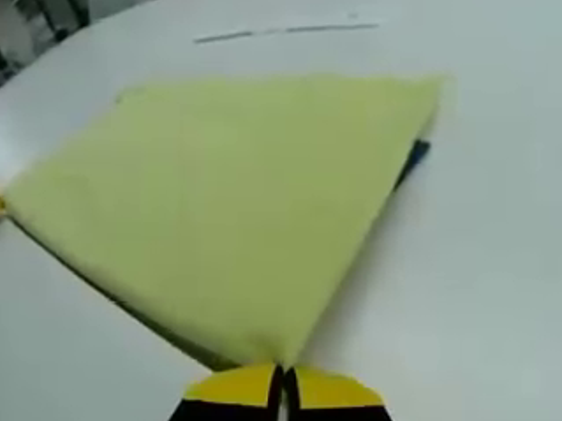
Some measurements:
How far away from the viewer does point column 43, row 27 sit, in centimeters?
408.5 cm
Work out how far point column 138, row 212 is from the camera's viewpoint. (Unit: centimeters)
21.5 cm
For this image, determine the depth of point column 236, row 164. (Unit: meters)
0.218 m
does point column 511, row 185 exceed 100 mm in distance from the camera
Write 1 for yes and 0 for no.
1
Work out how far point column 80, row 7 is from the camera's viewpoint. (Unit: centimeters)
406.4 cm
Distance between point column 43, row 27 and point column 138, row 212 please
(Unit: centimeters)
572.7 cm
